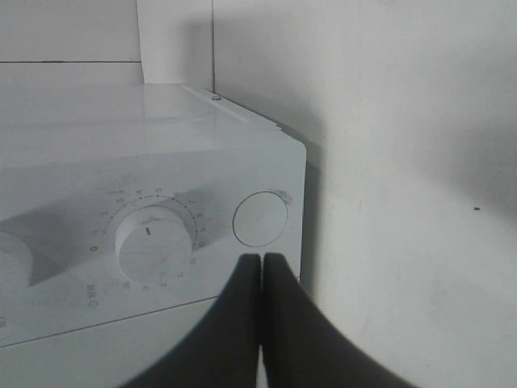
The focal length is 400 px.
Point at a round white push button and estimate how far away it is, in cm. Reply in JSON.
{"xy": [260, 218], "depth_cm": 23.6}
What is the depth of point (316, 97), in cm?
25.5
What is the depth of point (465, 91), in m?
0.152
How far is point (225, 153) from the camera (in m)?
0.216
